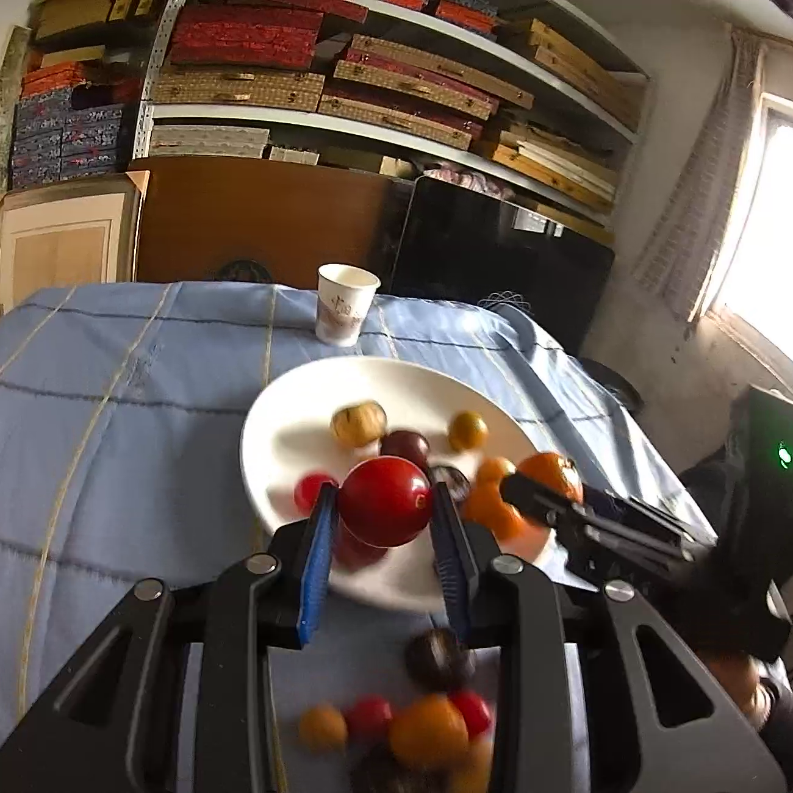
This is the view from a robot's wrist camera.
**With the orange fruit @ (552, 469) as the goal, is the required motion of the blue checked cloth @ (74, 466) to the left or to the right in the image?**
right

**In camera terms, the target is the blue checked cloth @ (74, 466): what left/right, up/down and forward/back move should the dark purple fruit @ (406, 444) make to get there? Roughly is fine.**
left 26 centimetres, down 2 centimetres, back 7 centimetres

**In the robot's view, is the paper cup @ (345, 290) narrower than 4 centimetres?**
no

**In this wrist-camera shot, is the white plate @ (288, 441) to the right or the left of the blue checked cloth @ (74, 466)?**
right

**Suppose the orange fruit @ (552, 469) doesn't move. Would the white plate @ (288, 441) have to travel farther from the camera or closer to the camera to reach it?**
closer

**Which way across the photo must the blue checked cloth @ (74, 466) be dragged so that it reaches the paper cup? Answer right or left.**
right

